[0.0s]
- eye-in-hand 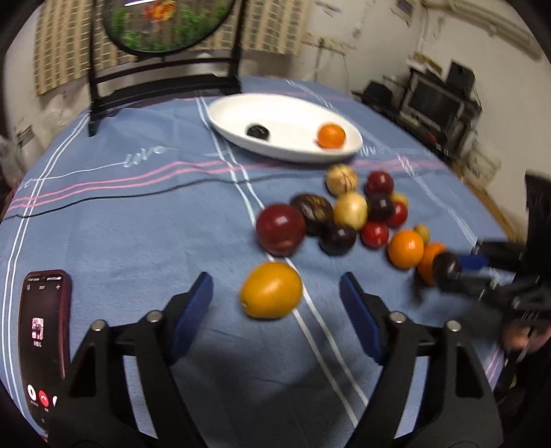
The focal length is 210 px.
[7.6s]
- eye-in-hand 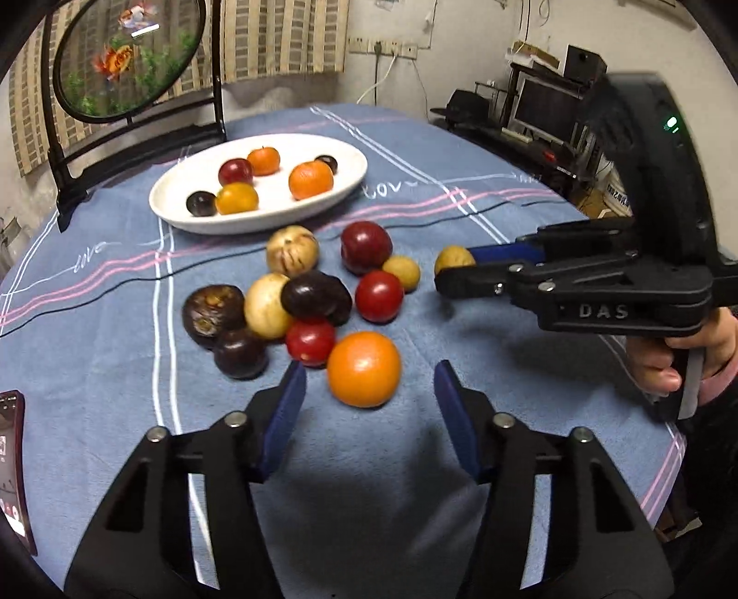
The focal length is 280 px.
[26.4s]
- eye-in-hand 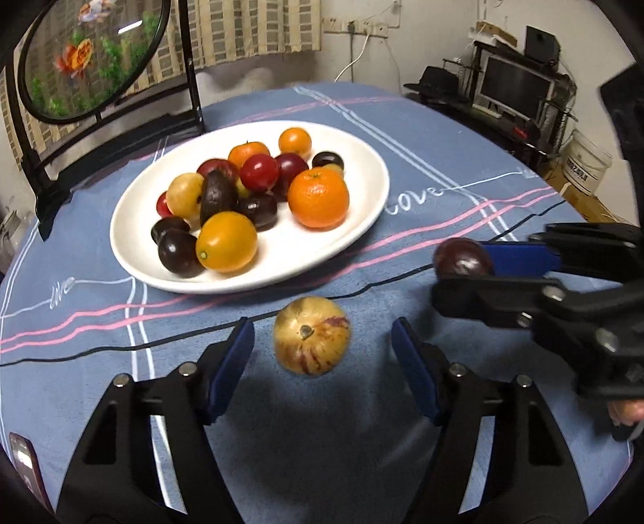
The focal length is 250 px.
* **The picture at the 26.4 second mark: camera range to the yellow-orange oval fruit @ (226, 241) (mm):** 135
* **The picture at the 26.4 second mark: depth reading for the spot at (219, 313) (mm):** 142
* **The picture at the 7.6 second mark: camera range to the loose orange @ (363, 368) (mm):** 125
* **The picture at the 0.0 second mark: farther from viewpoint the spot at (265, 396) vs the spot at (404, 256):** spot at (404, 256)
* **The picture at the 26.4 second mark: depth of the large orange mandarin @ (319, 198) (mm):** 163
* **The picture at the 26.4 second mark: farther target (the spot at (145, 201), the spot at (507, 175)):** spot at (507, 175)
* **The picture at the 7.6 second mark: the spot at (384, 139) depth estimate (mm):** 423
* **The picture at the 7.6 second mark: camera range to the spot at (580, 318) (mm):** 80
